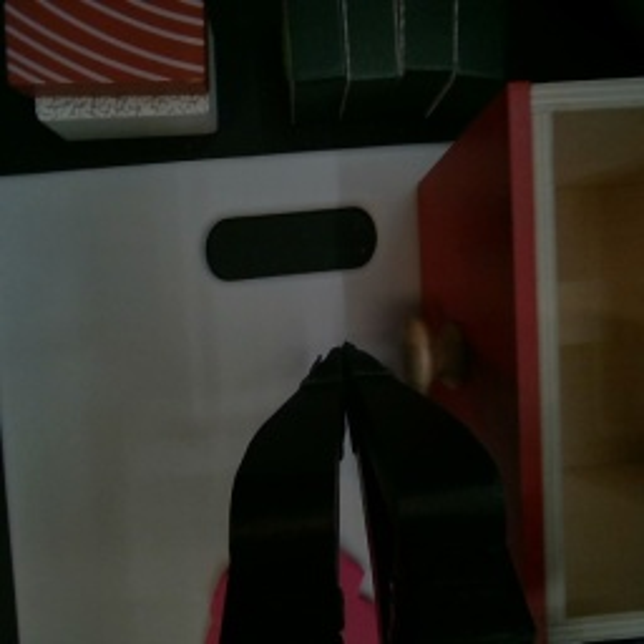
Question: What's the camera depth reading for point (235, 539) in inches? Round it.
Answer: 3 inches.

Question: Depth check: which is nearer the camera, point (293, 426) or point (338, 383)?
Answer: Point (293, 426).

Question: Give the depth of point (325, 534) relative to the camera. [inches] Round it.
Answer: 3 inches.

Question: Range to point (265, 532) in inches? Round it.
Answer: 3 inches.

